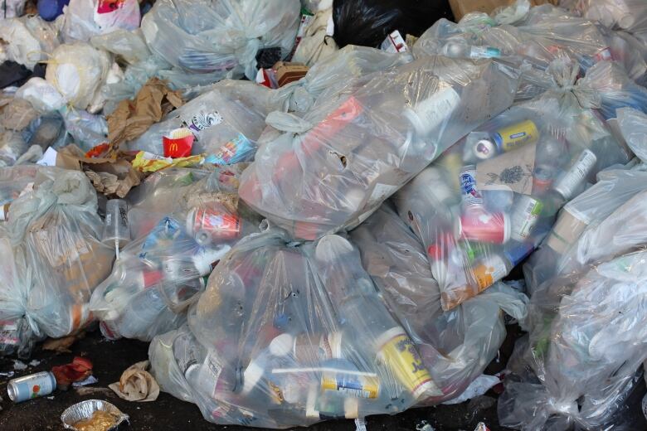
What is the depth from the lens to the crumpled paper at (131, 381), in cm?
214.5
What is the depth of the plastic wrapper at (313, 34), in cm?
308.2
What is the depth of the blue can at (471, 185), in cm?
207.4
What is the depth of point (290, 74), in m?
2.906
